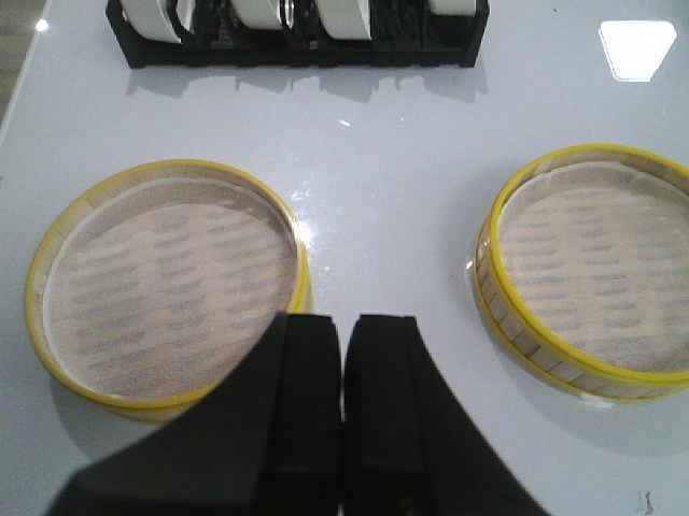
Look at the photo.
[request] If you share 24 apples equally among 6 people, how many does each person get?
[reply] Each person gets 4 apples.
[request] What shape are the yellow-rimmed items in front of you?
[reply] They are round.
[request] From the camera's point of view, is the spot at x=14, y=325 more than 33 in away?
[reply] No
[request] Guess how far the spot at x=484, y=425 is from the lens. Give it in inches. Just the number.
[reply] 16.7
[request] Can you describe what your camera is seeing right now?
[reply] I see two round, yellow-rimmed baskets with slatted bottoms on a pale surface, a black rack holding white items at the top, and dark gripper fingers at the bottom.
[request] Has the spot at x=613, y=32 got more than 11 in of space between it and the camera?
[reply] Yes
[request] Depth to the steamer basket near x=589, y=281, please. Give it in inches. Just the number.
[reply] 17.7
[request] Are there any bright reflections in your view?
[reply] Yes, light is glaring off the pale, shiny surface in several spots.
